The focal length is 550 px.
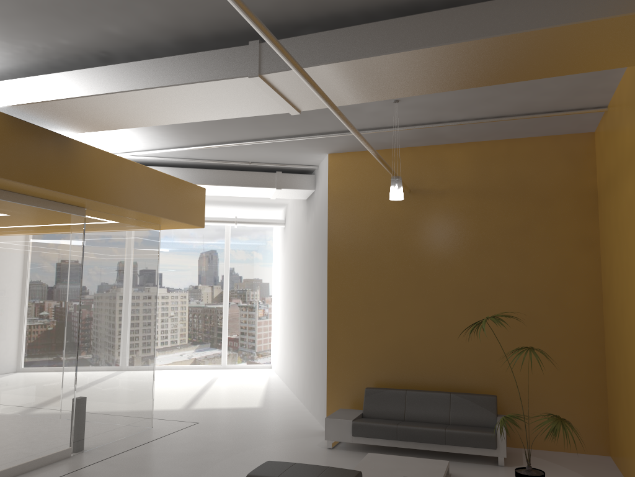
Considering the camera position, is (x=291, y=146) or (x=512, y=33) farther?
(x=291, y=146)

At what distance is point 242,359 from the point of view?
649 inches

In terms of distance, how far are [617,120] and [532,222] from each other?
209cm

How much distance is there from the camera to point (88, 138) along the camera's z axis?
846cm

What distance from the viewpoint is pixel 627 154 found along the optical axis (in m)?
5.87

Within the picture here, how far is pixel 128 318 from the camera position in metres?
8.35

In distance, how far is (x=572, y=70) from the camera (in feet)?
15.8

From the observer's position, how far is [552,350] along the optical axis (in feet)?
25.6

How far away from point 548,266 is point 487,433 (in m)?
2.57

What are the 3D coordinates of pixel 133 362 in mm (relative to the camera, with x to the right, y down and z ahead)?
(-2824, 1894, 8417)

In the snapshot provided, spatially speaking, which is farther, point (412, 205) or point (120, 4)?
point (412, 205)

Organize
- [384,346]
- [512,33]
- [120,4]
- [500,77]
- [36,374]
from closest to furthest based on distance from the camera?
[512,33], [120,4], [500,77], [36,374], [384,346]

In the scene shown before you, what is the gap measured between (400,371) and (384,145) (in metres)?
3.54

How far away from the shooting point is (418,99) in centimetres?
670

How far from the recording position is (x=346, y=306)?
348 inches

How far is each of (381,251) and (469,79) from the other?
414 centimetres

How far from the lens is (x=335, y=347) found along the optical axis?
884 centimetres

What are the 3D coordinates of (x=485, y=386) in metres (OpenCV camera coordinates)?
(2.45, 2.16, 8.03)

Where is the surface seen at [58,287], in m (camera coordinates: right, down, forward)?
(-3.33, 0.63, 7.08)

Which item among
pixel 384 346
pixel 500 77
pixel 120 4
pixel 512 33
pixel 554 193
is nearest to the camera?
pixel 512 33

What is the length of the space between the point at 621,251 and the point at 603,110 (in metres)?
1.84

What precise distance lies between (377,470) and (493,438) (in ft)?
5.54

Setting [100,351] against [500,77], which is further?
[100,351]
